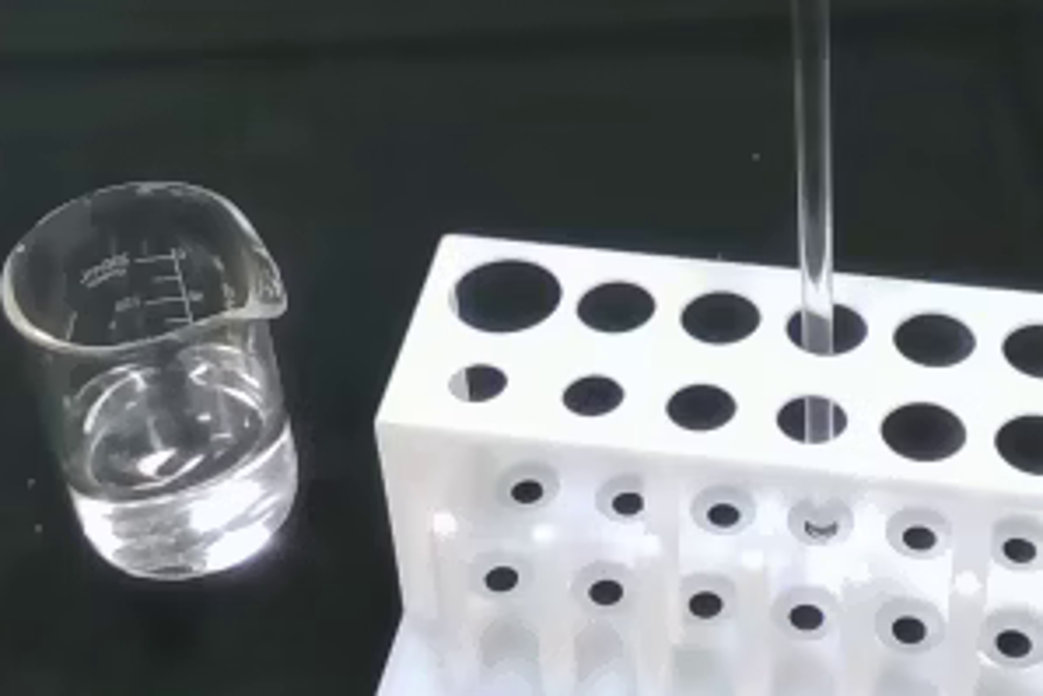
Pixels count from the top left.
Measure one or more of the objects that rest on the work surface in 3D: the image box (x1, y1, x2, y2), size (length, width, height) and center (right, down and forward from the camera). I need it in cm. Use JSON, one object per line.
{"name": "glass beaker", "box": [0, 182, 298, 581], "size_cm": [6.9, 6.7, 9.9], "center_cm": [-10.1, 0.9, 62.2]}

